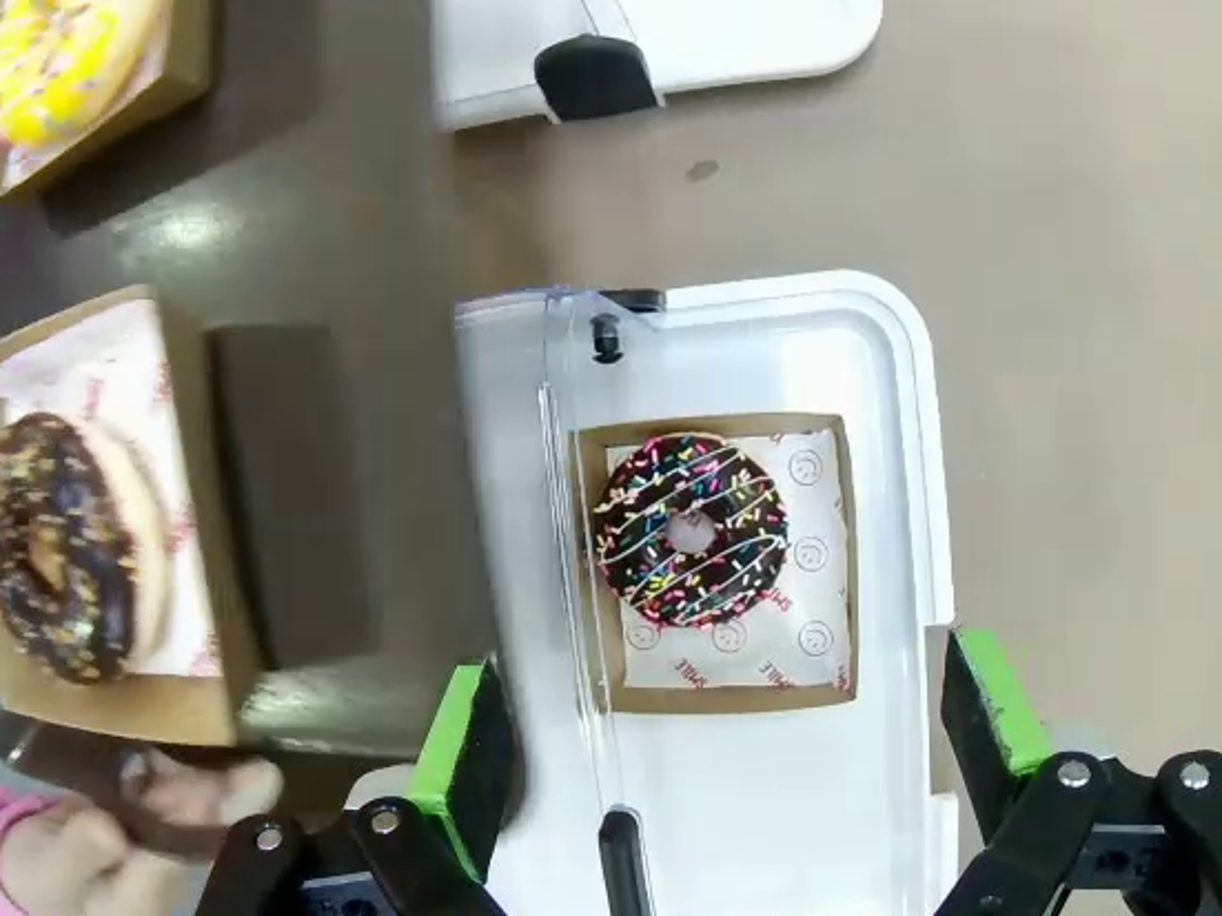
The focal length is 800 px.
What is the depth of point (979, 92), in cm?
40.1
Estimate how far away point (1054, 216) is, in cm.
39.9
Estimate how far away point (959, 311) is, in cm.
40.4
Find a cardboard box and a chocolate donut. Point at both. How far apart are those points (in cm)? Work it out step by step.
Cardboard box: pixel (602, 646), depth ≈ 38.7 cm
Chocolate donut: pixel (690, 484), depth ≈ 37.1 cm
Offset across the image ≈ 9.4 cm
Depth offset = 38.7 − 37.1 = 1.6 cm
Total distance = √(offset across the image² + depth offset²) = √(9.4² + 1.6²) = 9.5 cm
